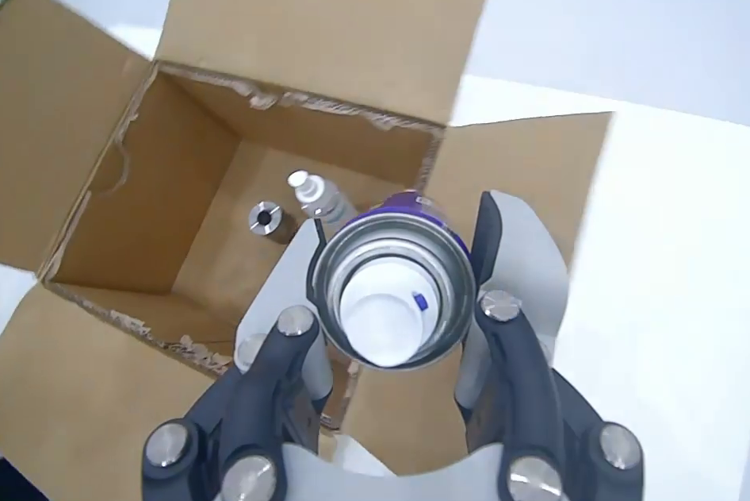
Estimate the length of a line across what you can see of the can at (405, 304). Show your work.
Actual size ≈ 4.1 cm
Endpoints: (347, 223), (443, 356)
Apparent size = √((443 − 347)² + (356 − 223)²) = 164 px
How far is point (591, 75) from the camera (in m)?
1.15
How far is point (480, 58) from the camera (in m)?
1.20
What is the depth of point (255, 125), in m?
0.44
